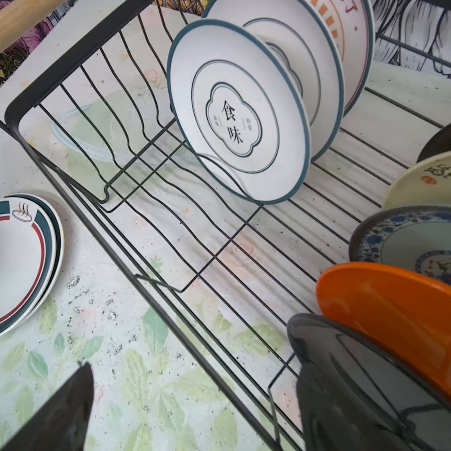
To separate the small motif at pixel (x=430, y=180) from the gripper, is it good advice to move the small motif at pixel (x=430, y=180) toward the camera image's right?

yes

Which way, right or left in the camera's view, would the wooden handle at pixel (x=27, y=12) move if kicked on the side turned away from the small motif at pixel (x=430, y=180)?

right

